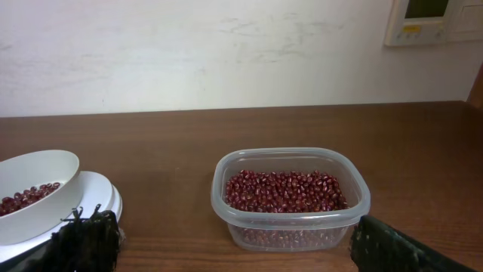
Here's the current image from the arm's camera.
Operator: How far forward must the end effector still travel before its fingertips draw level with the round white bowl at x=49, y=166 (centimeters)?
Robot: ~20 cm
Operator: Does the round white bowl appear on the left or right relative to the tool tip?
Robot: Left
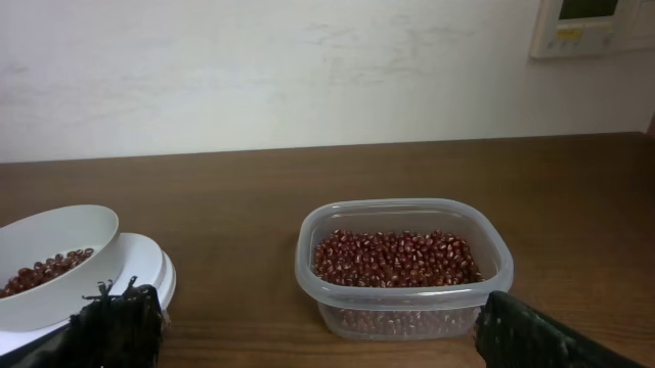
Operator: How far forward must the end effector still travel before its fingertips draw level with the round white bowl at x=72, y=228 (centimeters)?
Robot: ~20 cm
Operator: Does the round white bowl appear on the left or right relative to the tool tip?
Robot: Left
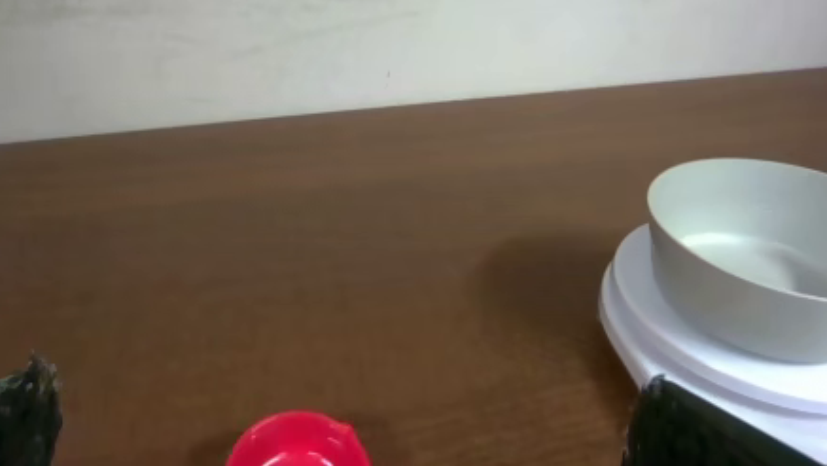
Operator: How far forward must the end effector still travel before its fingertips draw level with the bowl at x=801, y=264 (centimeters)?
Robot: ~20 cm
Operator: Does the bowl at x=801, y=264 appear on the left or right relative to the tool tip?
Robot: Right
